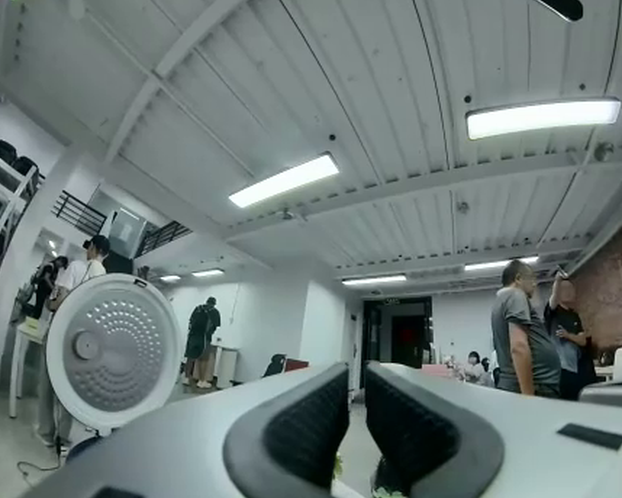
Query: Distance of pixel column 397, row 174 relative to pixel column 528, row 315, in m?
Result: Approx. 1.70 metres.
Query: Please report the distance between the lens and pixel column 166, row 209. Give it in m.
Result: Approx. 2.85 metres.
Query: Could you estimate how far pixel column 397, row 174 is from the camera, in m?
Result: Approx. 2.02 metres.
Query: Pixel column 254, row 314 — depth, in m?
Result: Approx. 4.00 metres.
